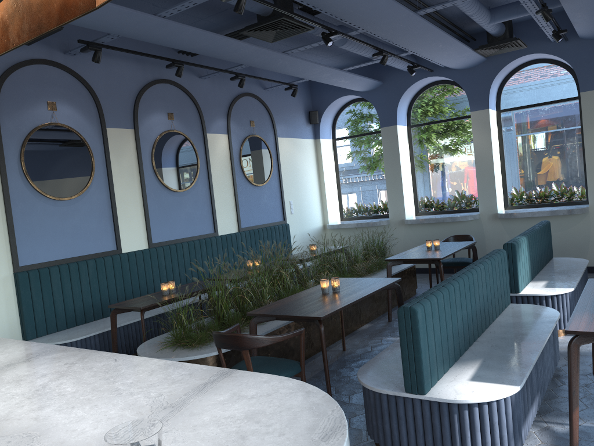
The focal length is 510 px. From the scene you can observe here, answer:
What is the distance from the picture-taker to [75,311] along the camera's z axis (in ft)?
18.6

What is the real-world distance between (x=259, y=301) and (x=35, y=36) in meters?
3.63

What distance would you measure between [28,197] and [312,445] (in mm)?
5208

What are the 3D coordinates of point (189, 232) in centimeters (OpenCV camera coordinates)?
(-151, 13, 724)

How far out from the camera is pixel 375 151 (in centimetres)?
1001

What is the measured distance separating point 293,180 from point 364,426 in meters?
6.32

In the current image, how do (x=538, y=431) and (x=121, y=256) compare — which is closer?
(x=538, y=431)

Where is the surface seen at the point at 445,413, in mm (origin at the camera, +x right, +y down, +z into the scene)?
(811, 1040, 2815)

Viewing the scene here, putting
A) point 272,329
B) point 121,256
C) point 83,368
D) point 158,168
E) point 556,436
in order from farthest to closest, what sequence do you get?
point 158,168 → point 121,256 → point 272,329 → point 556,436 → point 83,368

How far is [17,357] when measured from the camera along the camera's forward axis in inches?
81.2

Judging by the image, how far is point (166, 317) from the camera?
610cm

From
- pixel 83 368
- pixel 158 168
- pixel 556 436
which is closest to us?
pixel 83 368

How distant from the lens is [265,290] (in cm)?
506

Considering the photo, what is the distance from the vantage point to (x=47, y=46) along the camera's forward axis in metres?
5.66

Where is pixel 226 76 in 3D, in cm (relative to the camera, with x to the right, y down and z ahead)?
(-111, -230, 808)

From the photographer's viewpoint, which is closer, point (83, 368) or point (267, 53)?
point (83, 368)

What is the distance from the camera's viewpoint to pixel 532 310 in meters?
4.34

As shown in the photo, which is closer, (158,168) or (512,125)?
(158,168)

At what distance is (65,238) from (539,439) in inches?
194

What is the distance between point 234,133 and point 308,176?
2.19m

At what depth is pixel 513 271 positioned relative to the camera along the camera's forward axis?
499 cm

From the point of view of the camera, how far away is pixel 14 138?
530 cm

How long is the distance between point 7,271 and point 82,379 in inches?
162
